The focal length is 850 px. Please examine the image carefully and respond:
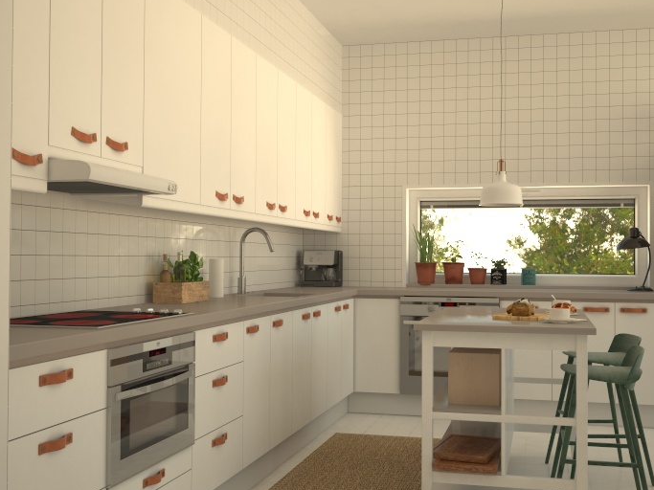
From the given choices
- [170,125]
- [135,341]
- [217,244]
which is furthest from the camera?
[217,244]

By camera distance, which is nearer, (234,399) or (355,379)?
(234,399)

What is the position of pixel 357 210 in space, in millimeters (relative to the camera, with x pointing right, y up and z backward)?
(249, 284, -6888)

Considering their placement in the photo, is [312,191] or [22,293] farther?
[312,191]

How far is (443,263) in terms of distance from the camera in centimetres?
672

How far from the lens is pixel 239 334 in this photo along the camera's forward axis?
393 cm

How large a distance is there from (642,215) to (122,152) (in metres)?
4.52

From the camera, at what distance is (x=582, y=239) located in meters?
6.62

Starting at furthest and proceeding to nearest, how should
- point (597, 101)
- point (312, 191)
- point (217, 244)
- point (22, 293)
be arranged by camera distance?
point (597, 101) > point (312, 191) > point (217, 244) > point (22, 293)

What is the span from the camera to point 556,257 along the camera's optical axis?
263 inches

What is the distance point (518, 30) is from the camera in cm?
644

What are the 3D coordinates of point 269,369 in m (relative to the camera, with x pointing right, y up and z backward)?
(-0.30, -0.64, -4.37)

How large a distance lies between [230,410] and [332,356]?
75.6 inches

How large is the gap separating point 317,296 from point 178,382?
2.00 meters

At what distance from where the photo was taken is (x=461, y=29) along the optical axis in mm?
6421

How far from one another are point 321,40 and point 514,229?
2.12 meters

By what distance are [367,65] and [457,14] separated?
1.05m

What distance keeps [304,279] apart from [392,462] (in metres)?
2.36

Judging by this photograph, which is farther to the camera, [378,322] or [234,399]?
[378,322]

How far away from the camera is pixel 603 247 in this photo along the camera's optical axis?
21.6 ft

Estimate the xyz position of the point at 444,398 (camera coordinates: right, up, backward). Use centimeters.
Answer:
(57, -75, -414)

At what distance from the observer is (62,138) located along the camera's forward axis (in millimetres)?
2891

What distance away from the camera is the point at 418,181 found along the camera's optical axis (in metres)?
6.77
